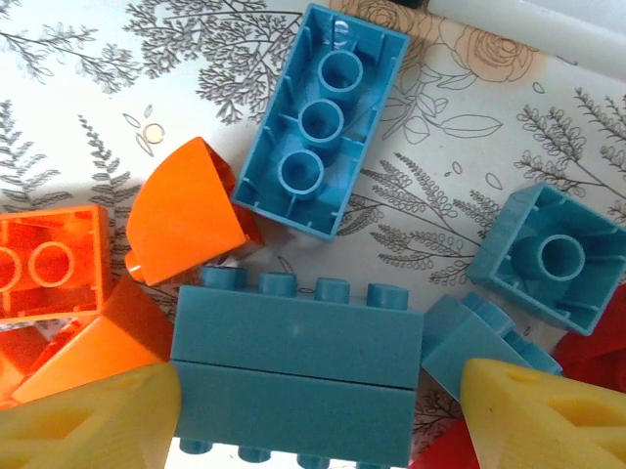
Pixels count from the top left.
point (x=469, y=377) vs the small upturned blue brick at (x=553, y=259) closest ... point (x=469, y=377)
point (x=506, y=302) depth (from camera) (centimetres) ... 12.5
the orange brick at (x=49, y=264) distance from viewpoint (centimetres) ... 10.9
